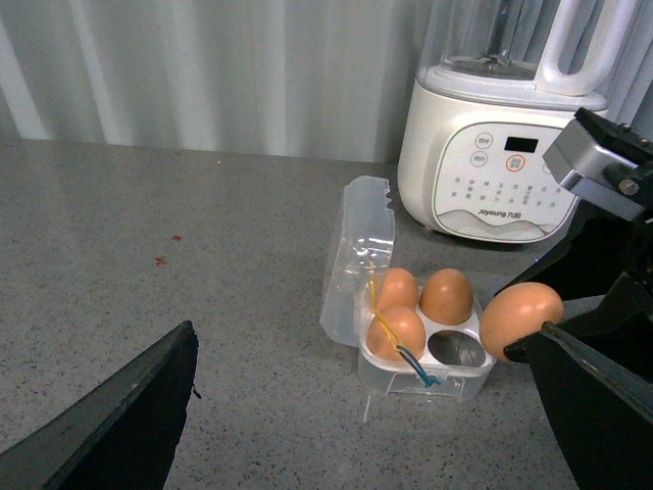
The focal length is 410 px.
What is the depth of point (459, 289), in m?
0.321
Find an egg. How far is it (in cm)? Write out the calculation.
Pixel: (517, 311)
Endpoints: (481, 342), (552, 289)
Size in the image = sqrt((552 - 481)**2 + (342 - 289)**2) = 89 px
True size ~ 5.5 cm
Distance from the camera = focal length * true size / size in the image = 410 * 5.5 / 89 = 25.3 cm
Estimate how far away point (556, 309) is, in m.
0.227
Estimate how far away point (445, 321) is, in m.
0.316
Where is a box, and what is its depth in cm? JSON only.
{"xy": [456, 364], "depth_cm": 31.0}
